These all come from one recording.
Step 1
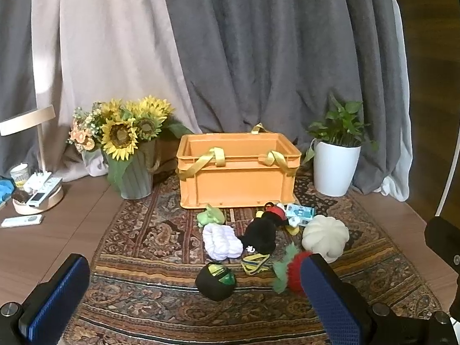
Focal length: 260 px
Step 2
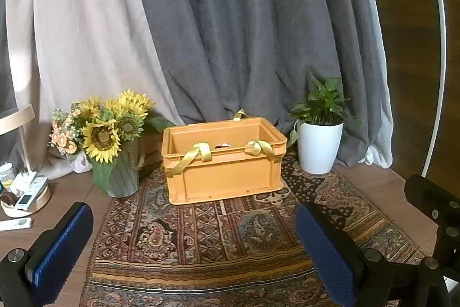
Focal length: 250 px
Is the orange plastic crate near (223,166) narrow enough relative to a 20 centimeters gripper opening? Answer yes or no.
no
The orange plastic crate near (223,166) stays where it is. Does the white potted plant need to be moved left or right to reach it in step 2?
left
